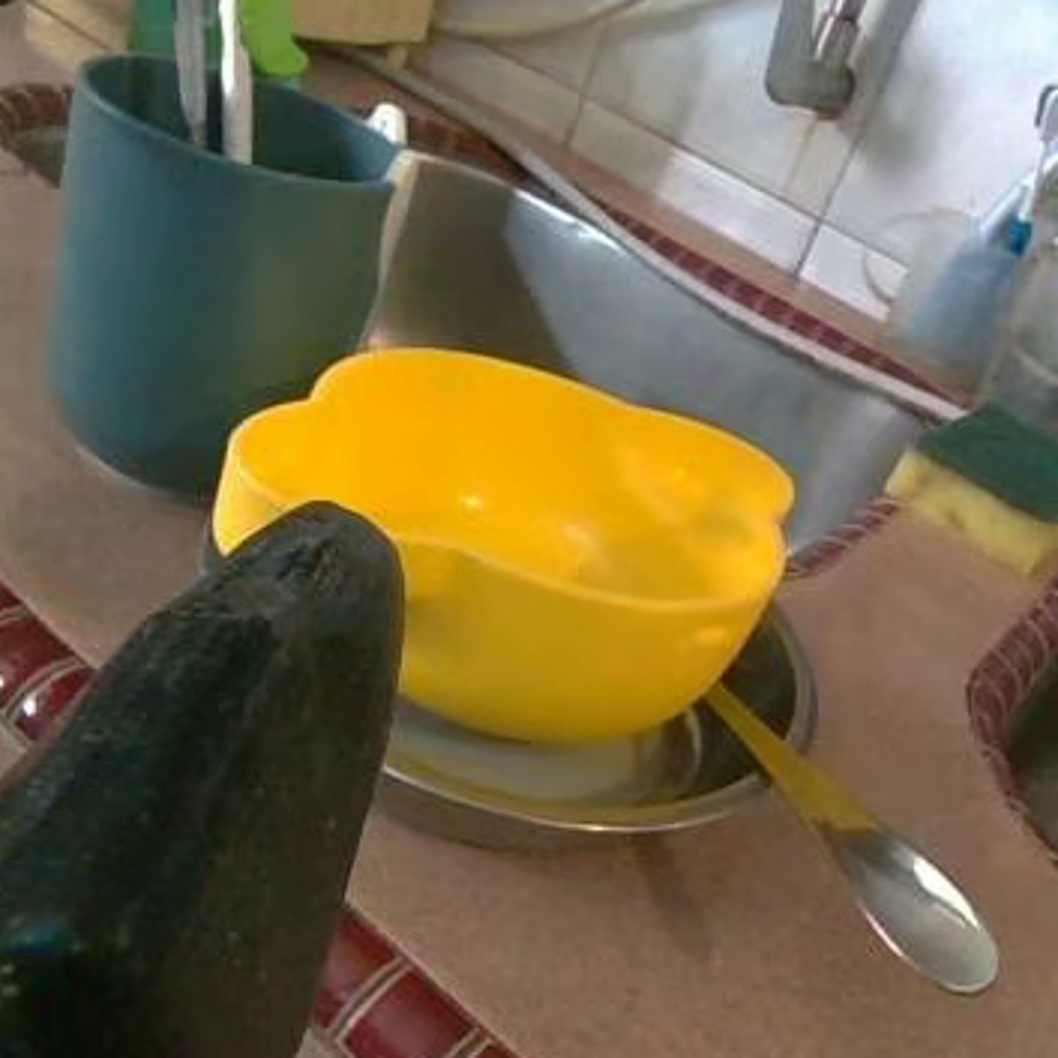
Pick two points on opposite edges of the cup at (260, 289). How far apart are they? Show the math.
Real size ≈ 7.4 cm
Endpoints: (60, 258), (371, 307)
Size in pixels = √((371 − 60)² + (307 − 258)²) = 315 px
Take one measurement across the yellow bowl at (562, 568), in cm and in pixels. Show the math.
Real size ≈ 10.4 cm
Endpoints: (228, 456), (751, 631)
Size in pixels = √((751 − 228)² + (631 − 456)²) = 552 px
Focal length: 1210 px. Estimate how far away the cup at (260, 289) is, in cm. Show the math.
Depth = focal length × real size ÷ size in pixels = 1210 × 7.4 ÷ 315 = 28.4 cm
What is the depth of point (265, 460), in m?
0.222
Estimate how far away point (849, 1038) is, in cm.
24.2
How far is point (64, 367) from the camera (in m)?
0.301
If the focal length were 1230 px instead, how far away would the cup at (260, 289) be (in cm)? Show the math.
Depth = focal length × real size ÷ size in pixels = 1230 × 7.4 ÷ 315 = 28.9 cm
